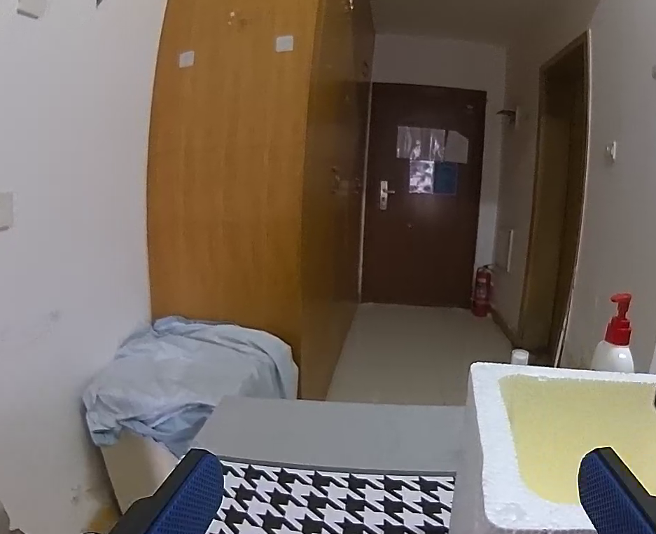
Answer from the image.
**Question:** From the camera, how far is point (321, 182)? No need to be exact.
**Answer:** About 1.75 m from the camera.

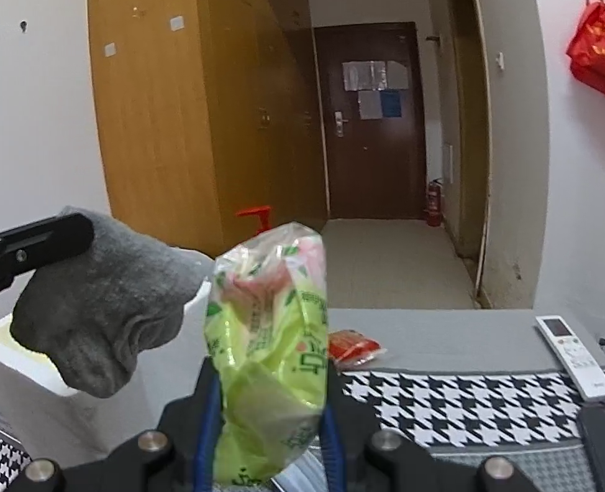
**Question:** From the camera, how far is point (545, 208)? No need to be exact.
**Answer:** About 1.16 m from the camera.

